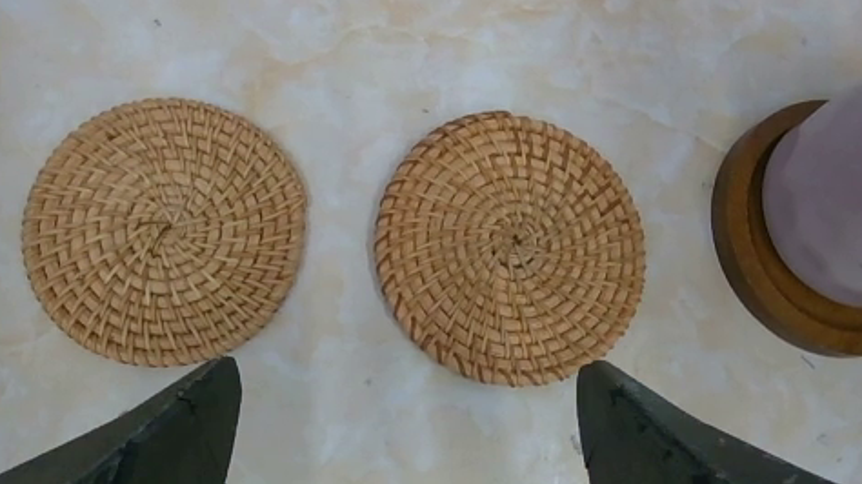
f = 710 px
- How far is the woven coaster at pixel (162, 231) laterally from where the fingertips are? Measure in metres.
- 0.088 metres to the left
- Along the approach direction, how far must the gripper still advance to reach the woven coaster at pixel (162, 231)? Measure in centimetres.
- approximately 9.6 centimetres
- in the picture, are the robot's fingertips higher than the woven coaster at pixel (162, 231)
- no
